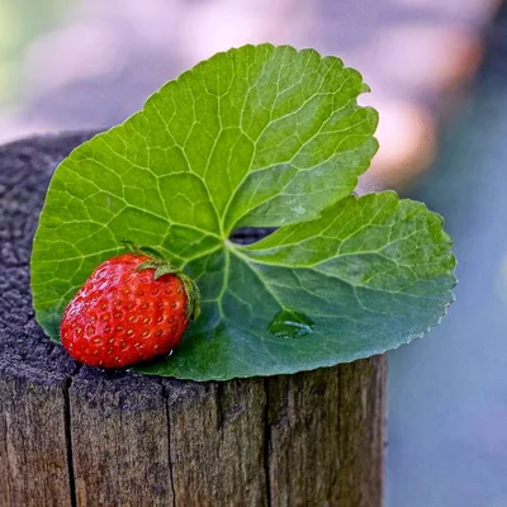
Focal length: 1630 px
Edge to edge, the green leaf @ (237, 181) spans 0.089 meters.
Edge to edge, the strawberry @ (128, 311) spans 0.023 meters.
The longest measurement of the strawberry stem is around 0.022 meters.
